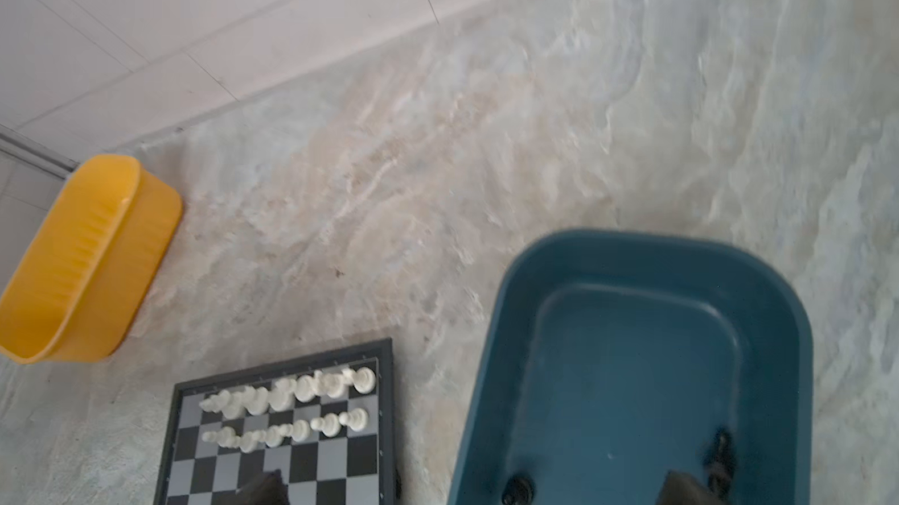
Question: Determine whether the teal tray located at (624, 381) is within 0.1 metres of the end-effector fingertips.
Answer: No.

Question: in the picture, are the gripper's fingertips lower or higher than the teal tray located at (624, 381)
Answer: Lower.

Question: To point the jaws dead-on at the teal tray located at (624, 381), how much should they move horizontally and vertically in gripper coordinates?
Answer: Right by 0.111 metres, then down by 0.095 metres.

